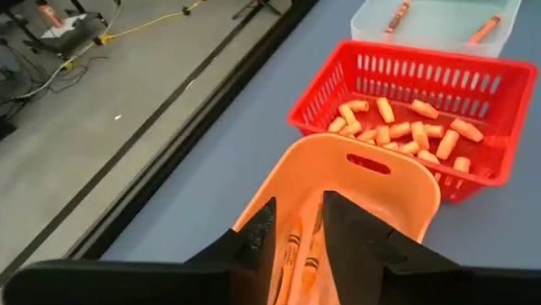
distance camera the spot at (531,154)
Reply in plain English. Answer: The range from the camera to the spot at (531,154) is 0.23 meters.
I'd like the distance from the camera to the spot at (117,190). Reply in plain English. Answer: The camera is separated from the spot at (117,190) by 1.43 meters.
Need depth of the spot at (59,37) from the camera. Reply in plain English. Answer: In camera coordinates, the spot at (59,37) has a depth of 2.38 meters.
In this photo, does the spot at (10,36) lie less than 2 meters from the point the shot was taken from? (Y/N) Answer: N
Does the spot at (279,57) lie farther from the camera than the spot at (110,71)? (Y/N) Answer: N
